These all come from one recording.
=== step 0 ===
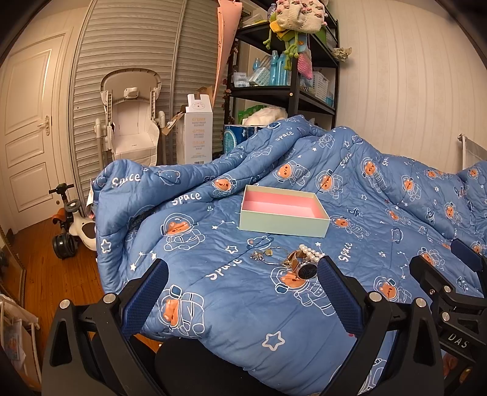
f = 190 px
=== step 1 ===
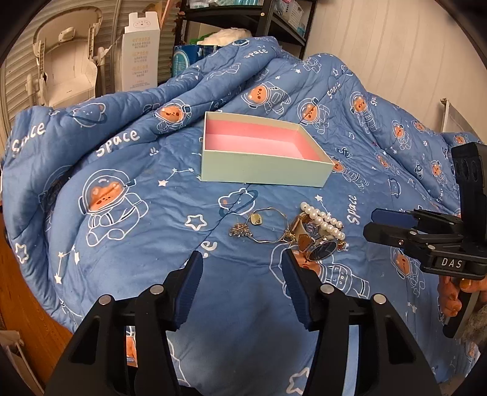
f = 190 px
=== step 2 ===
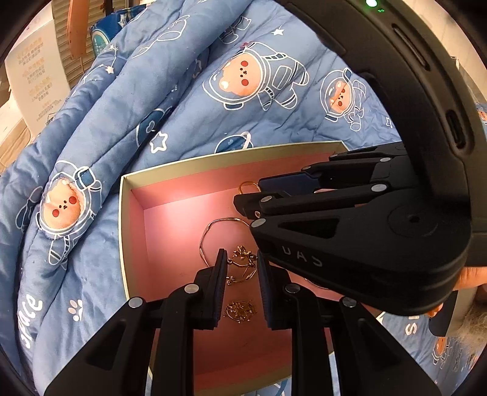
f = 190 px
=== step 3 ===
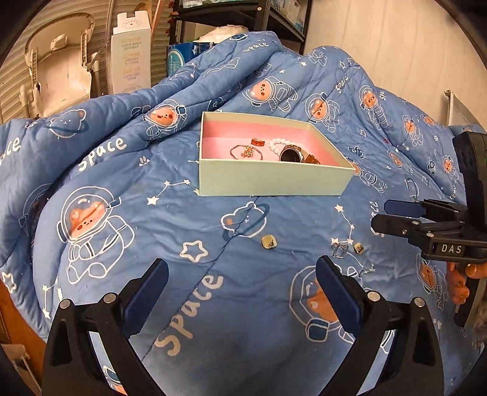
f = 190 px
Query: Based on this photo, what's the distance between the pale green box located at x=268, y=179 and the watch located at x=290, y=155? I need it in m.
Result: About 0.076 metres.
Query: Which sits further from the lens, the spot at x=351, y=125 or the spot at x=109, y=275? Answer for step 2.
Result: The spot at x=351, y=125 is the more distant one.
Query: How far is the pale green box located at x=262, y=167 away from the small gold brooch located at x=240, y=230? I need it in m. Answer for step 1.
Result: Roughly 0.095 metres.
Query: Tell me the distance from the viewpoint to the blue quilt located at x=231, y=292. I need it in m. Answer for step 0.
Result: Depth: 0.245 metres.
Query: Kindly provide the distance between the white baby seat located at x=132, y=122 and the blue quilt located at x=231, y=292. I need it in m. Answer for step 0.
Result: approx 1.439 metres
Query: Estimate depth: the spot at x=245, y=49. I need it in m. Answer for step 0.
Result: Its depth is about 1.640 metres.
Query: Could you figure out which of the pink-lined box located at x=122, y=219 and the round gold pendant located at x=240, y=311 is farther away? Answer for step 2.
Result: The round gold pendant sits farther back.
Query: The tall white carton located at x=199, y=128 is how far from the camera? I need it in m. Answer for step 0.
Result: 0.685 metres or so.
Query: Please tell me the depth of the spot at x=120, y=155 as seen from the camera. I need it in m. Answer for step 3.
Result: I'd say 0.201 metres.
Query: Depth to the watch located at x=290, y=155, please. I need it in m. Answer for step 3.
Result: Looks like 0.255 metres.
